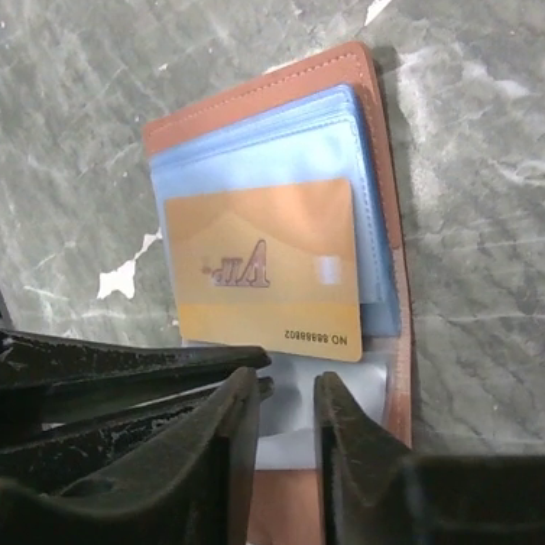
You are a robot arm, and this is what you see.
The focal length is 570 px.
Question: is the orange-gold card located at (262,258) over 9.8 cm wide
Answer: no

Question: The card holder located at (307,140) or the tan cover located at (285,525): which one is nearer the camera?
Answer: the card holder

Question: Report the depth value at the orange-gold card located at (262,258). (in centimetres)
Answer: roughly 18.5 cm

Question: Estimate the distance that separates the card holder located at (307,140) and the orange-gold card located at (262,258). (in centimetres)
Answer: roughly 4.0 cm

